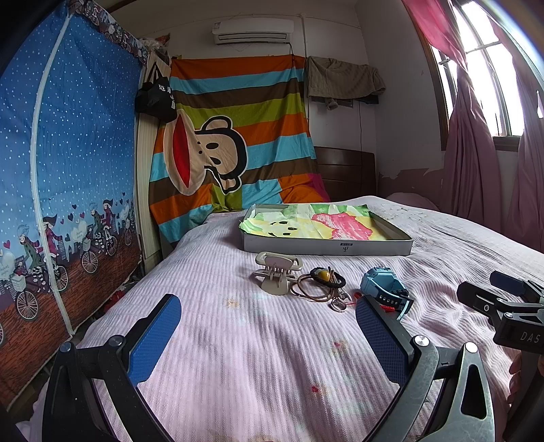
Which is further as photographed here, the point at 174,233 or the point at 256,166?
the point at 256,166

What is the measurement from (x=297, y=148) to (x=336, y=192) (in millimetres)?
532

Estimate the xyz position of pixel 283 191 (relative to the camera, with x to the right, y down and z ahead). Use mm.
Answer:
(100, -313, 1429)

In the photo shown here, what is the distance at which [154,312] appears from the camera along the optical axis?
8.6cm

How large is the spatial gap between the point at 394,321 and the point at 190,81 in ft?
6.604

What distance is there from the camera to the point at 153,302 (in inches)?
7.12

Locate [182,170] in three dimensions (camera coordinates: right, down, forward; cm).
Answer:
(-59.8, -46.4, 131.5)

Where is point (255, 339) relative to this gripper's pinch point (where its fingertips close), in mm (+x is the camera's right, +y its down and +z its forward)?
(-12, 56, 39)

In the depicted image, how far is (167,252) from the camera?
4.668 feet

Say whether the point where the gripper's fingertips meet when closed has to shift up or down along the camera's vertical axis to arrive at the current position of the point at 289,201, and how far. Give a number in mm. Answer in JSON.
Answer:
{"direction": "up", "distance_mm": 275}

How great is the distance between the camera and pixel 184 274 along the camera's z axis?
236 millimetres

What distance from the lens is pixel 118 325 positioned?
145 mm

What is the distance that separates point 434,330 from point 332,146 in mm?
1864

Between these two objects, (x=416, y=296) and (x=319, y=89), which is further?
(x=319, y=89)

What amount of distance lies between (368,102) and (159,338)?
231.2cm

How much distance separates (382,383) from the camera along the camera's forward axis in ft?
0.367

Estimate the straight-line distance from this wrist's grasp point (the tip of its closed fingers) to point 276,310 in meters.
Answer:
0.090

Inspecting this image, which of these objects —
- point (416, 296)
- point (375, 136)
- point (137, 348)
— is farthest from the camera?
point (375, 136)

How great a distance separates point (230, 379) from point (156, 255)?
1511 millimetres

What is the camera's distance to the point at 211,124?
4.863 ft

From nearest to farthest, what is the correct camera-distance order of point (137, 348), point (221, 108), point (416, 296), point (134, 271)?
point (137, 348) → point (416, 296) → point (134, 271) → point (221, 108)

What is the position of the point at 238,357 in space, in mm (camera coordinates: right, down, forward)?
(-25, 96, 147)

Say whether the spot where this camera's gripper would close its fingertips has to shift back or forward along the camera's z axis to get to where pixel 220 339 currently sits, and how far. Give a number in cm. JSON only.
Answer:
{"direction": "forward", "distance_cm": 2.9}

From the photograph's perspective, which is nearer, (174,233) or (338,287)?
(338,287)

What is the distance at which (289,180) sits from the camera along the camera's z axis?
60.01 inches

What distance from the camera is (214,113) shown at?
148.2 cm

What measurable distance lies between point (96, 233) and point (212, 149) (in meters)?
1.081
